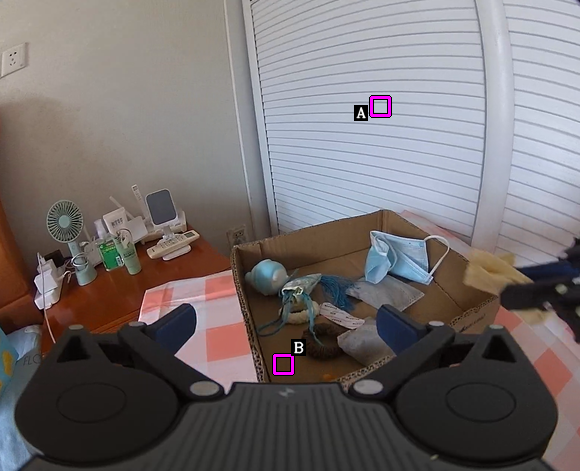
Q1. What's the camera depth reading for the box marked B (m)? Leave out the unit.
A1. 0.262

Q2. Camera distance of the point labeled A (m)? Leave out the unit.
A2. 0.537

